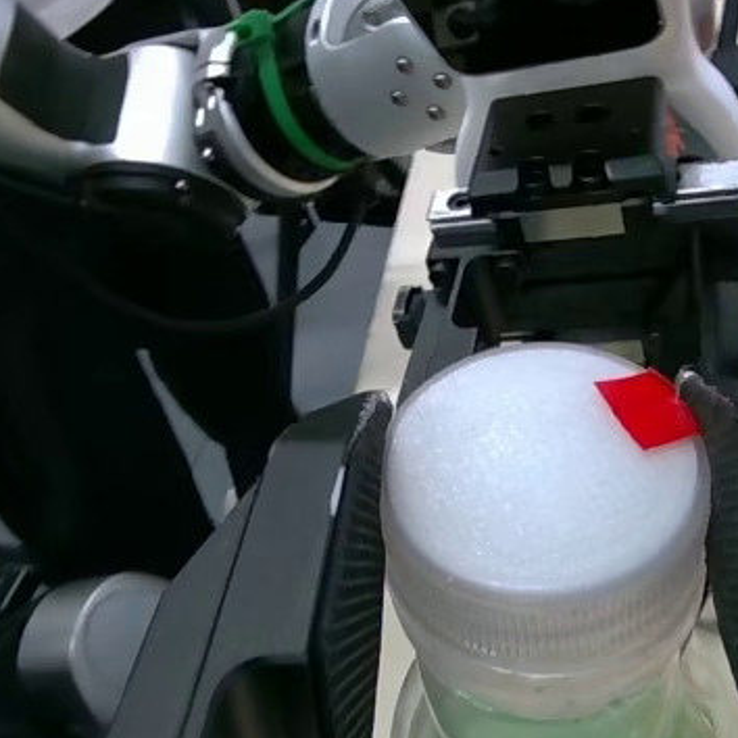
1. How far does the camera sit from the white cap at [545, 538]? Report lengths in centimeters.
approx. 8.1 cm
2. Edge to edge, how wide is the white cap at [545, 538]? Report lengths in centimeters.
approx. 3.3 cm
